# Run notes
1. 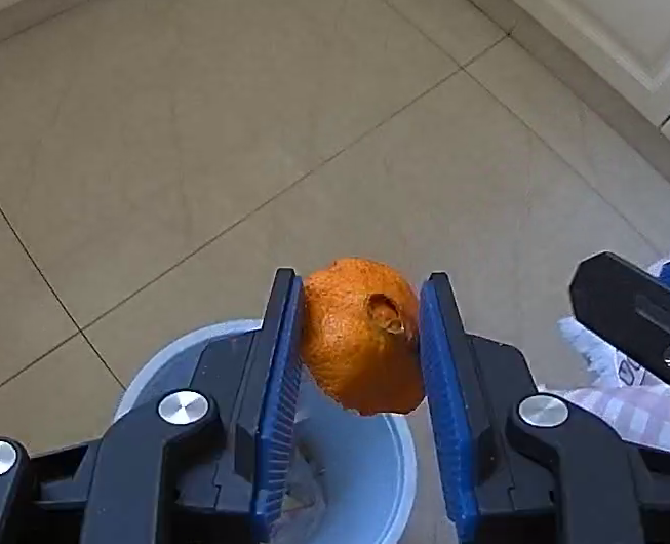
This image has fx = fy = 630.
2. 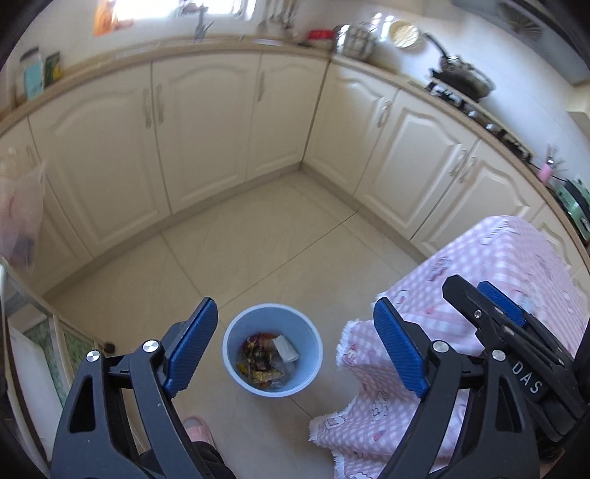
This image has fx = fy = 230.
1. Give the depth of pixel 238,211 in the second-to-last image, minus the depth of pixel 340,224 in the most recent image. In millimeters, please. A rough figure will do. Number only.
-342
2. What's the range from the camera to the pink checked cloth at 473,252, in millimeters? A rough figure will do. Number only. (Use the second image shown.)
295
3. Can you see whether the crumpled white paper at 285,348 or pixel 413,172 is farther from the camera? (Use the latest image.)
pixel 413,172
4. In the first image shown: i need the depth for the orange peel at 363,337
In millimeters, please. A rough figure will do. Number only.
125
